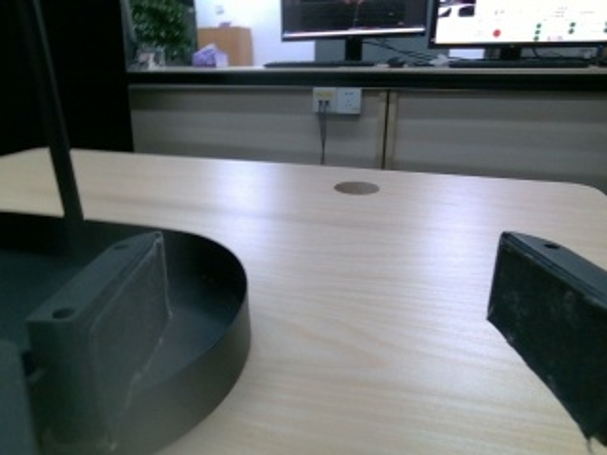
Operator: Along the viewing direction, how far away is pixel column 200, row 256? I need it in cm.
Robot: Roughly 25.9 cm from the viewpoint.
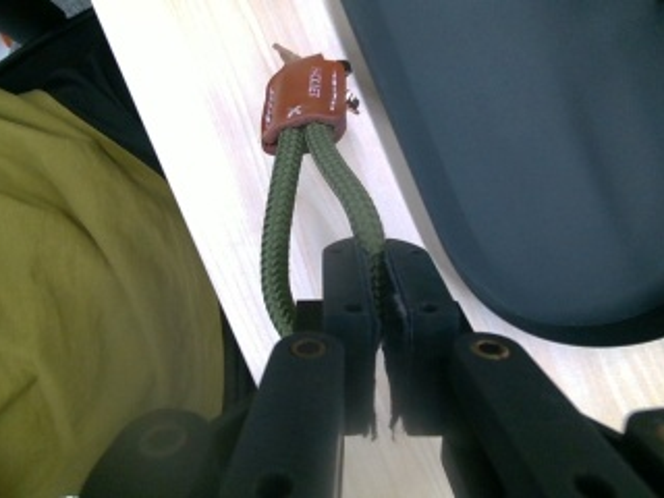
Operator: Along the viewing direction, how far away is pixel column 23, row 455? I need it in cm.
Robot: Roughly 31.0 cm from the viewpoint.
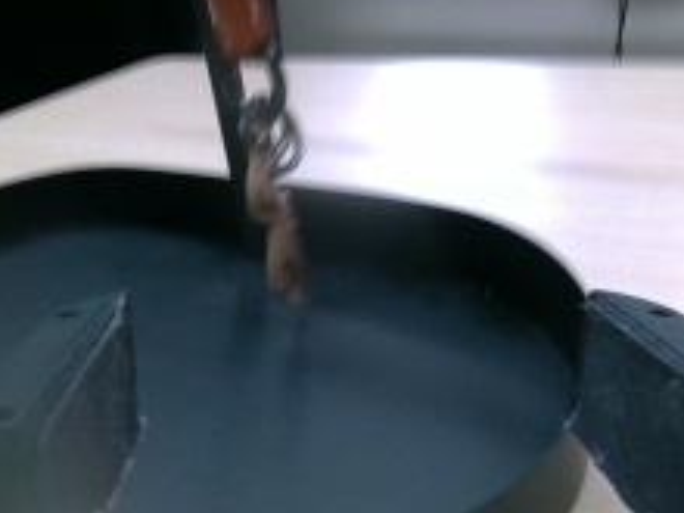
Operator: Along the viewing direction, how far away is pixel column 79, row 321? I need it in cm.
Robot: Roughly 8.9 cm from the viewpoint.
